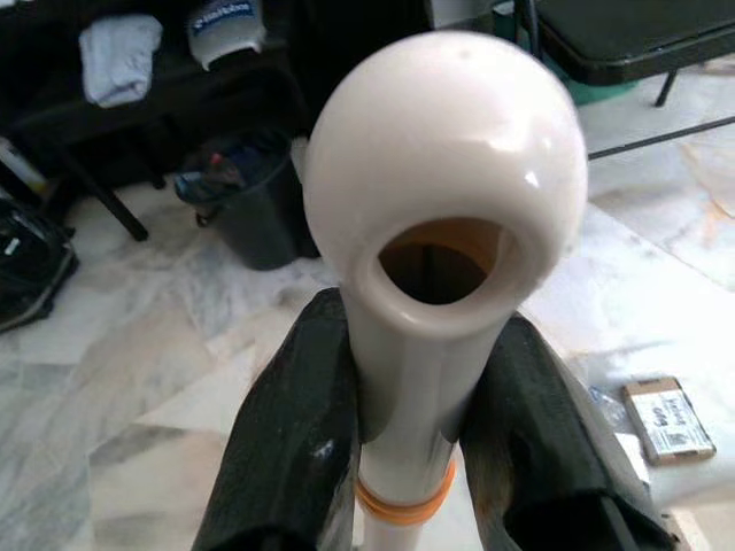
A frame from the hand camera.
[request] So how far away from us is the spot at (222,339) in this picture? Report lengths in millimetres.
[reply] ~1070 mm
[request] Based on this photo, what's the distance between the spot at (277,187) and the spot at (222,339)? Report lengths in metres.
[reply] ~0.366 m
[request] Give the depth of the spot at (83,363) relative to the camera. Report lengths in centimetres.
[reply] ~112.1 cm
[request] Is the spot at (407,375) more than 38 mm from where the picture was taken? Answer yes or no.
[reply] yes
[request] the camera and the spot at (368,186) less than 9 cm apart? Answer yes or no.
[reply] yes
